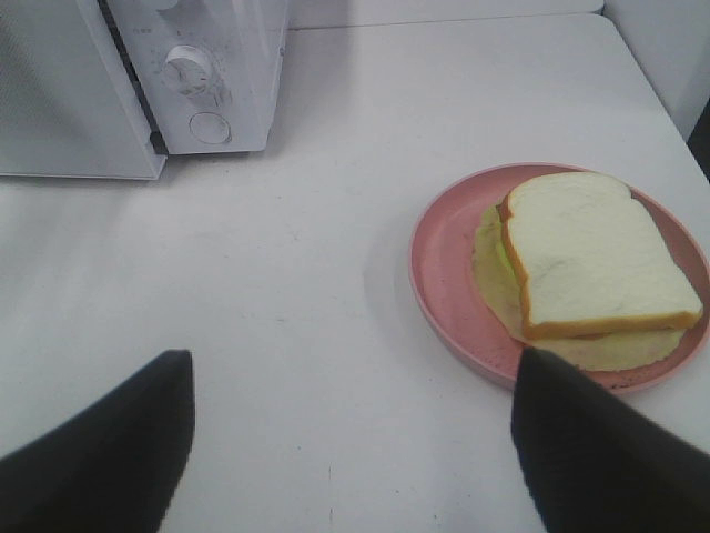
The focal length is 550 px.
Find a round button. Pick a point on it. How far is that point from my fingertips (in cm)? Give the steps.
Where the fingertips would meet: pixel (355, 389), depth ≈ 12.0 cm
Round button: pixel (208, 127), depth ≈ 49.7 cm
Forward = object depth − fingertip depth = 49.7 − 12.0 = 37.7 cm
Right of the fingertips ≈ -13.2 cm
Down from the fingertips ≈ -13.7 cm
Distance = √(forward² + right² + down²) = √(37.7² + (-13.2)² + (-13.7)²) = 42.2 cm
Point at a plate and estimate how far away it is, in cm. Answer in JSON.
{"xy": [452, 304], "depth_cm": 41.2}
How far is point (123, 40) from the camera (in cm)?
43.2
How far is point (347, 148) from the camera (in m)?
0.543
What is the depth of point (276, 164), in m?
0.533
